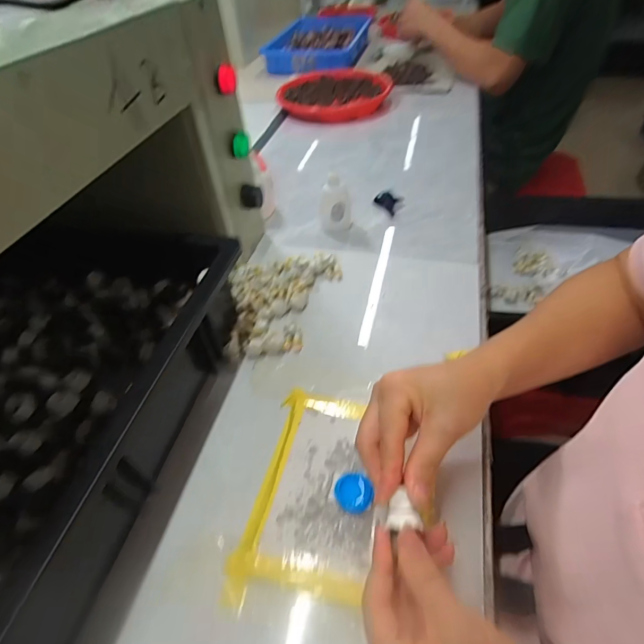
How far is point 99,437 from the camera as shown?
34.6cm

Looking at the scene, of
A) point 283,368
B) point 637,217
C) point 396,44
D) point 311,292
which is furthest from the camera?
point 396,44

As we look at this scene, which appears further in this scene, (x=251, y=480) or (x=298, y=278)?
(x=298, y=278)

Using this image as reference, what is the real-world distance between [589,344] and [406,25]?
107.5 cm

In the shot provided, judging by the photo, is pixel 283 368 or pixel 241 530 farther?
pixel 283 368

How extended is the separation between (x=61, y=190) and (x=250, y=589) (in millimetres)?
292

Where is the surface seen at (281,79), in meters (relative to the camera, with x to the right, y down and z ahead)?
(-0.115, -0.695, 1.117)

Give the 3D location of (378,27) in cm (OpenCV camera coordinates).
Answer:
(18.5, -95.7, 126.1)

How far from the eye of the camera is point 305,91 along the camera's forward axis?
97.9 centimetres

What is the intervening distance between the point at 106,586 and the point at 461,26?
1.474 metres

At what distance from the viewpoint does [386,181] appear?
63.9 centimetres

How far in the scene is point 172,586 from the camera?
0.936 feet

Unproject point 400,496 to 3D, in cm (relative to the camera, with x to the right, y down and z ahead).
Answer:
(5.0, 11.0, 25.7)

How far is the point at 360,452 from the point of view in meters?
0.280

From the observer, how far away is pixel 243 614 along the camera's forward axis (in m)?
0.274

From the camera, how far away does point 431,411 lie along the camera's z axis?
0.265 m

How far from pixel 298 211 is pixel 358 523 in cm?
45.1

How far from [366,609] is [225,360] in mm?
248

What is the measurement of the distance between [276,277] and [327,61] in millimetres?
864

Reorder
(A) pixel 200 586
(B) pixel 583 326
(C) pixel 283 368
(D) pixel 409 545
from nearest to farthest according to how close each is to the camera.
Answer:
(D) pixel 409 545 → (A) pixel 200 586 → (B) pixel 583 326 → (C) pixel 283 368

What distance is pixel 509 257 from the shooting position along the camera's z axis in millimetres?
725

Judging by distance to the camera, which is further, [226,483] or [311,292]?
[311,292]

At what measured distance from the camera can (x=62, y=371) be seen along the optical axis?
1.226 feet
